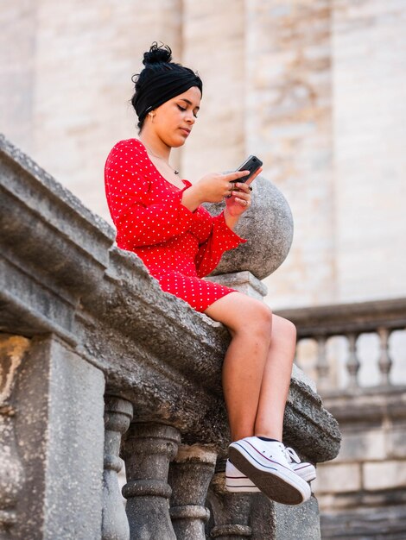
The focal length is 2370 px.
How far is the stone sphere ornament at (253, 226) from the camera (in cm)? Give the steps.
Endpoints: (260, 174), (260, 280)
Actual size ≈ 33.9 cm
Size in pixels = 280 - 174 = 106 px
Depth = focal length * actual size / size in pixels = 2370 * 33.9 / 106 = 758.0 cm
